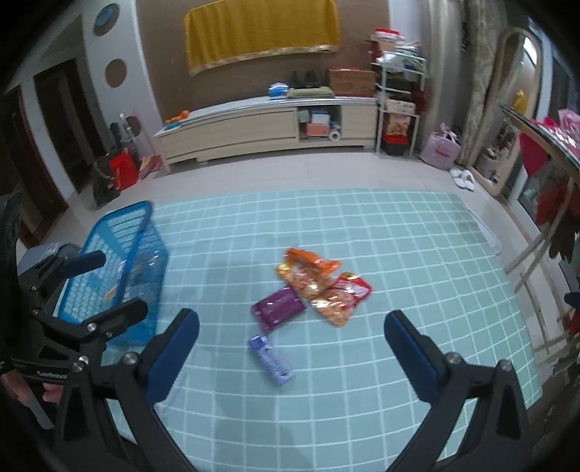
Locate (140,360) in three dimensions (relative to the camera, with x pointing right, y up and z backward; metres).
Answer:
(-0.056, -0.043, -0.060)

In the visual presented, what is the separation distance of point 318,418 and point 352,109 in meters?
1.576

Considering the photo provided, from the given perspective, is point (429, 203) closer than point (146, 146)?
Yes

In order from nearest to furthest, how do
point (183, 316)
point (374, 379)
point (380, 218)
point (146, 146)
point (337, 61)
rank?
point (183, 316)
point (374, 379)
point (380, 218)
point (337, 61)
point (146, 146)

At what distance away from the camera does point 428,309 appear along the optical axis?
29.0cm

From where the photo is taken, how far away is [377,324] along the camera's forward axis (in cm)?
29.0

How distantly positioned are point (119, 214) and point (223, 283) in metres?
0.261

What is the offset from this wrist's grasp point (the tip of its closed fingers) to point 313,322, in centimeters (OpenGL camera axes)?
(3.2, -7.2, -17.4)

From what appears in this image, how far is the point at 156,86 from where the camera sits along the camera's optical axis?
48.28 inches

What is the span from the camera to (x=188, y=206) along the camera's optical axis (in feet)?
1.698

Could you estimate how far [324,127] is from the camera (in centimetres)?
137.0

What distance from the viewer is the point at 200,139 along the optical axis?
54.82 inches

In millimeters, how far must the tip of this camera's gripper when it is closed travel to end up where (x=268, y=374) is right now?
187

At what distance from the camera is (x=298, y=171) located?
133.8 cm

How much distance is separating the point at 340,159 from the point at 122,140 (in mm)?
1948

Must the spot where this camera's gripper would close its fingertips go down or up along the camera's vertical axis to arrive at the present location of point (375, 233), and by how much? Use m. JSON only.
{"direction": "up", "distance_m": 0.060}

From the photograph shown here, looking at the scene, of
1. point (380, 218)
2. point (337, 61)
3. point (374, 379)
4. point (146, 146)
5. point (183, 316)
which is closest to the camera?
point (183, 316)

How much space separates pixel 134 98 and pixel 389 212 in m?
2.114

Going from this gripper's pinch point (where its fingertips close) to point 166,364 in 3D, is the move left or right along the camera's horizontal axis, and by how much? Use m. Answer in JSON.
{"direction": "left", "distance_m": 0.050}

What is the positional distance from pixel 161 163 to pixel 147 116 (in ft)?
1.587

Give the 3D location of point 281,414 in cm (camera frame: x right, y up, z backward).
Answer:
(-1.1, -21.3, -22.1)

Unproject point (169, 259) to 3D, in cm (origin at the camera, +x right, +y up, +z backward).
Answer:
(-24.8, -2.9, -40.9)

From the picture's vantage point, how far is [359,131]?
1373 millimetres

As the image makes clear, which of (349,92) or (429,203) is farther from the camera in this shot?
(349,92)

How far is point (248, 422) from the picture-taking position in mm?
215

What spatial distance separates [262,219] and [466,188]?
1479mm

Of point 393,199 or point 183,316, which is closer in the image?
point 183,316
